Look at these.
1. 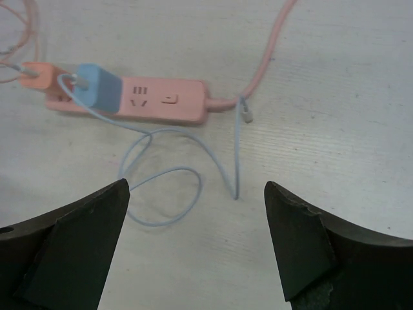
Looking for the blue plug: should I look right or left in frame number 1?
Left.

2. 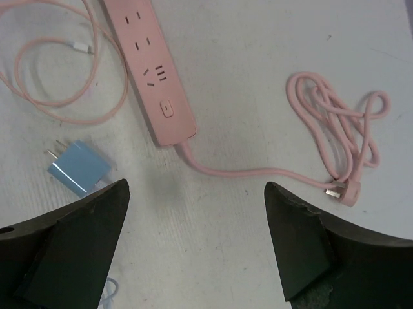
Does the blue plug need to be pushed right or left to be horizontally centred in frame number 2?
Right.

